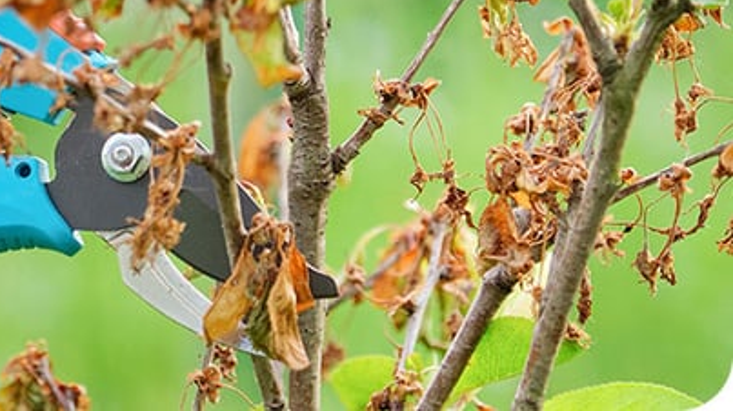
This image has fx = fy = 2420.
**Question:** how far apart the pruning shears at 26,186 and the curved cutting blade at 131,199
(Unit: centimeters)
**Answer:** Roughly 2.5 cm

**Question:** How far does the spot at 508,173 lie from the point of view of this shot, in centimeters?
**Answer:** Roughly 50.5 cm

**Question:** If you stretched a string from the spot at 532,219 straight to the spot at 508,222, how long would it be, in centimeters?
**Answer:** Roughly 0.7 cm

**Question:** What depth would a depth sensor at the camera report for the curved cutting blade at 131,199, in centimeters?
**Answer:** Roughly 54.1 cm

